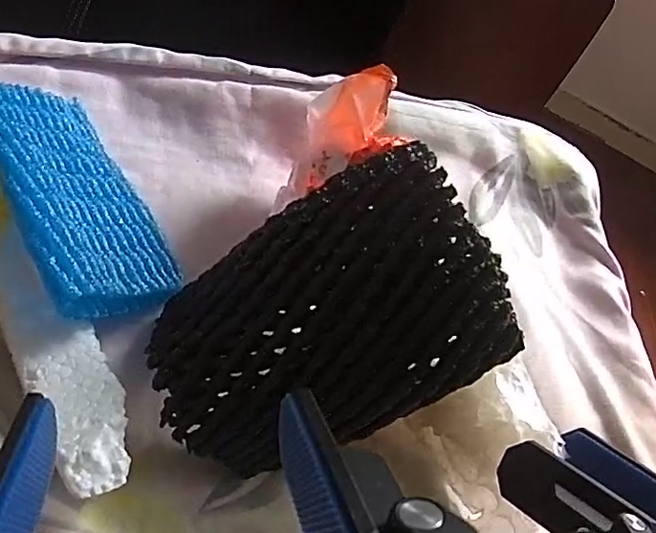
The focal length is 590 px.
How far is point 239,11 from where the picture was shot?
526 mm

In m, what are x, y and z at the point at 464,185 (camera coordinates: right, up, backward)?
(0.066, 0.038, -0.275)

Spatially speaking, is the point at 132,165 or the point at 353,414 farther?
the point at 132,165

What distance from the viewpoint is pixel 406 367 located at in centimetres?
15.3

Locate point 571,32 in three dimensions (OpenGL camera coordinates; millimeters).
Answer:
(234, 205, -478)

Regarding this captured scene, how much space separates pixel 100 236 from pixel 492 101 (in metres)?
0.468

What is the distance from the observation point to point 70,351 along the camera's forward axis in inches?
6.01

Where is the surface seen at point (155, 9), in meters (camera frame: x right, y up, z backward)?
(-0.147, 0.235, -0.482)

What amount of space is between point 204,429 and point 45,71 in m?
0.156

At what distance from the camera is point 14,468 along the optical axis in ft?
0.274

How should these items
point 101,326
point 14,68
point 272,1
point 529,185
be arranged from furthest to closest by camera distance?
point 272,1
point 529,185
point 14,68
point 101,326

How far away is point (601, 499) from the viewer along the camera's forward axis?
13.9 centimetres

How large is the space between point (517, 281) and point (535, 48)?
0.331 m

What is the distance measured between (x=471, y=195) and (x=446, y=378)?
0.139 metres

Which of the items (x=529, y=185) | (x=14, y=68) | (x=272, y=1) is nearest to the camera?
(x=14, y=68)

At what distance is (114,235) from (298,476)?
0.098 m

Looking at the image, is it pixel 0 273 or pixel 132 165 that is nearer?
pixel 0 273

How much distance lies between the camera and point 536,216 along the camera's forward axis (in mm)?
297

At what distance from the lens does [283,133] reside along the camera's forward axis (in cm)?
24.3

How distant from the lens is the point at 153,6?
1.590 ft

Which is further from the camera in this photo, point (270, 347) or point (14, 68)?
point (14, 68)

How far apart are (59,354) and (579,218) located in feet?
0.861

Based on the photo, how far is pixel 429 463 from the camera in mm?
180
